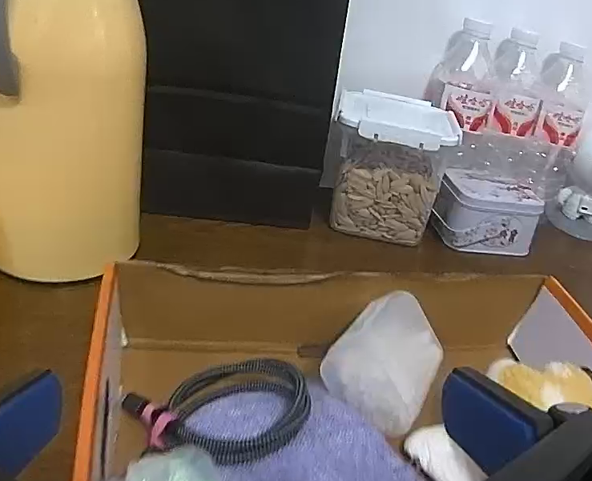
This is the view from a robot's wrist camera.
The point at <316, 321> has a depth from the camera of 413 mm.
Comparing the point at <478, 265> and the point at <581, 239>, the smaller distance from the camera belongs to the point at <478, 265>.
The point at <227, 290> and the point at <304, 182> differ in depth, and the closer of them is the point at <227, 290>.
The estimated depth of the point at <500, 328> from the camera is 452 mm.
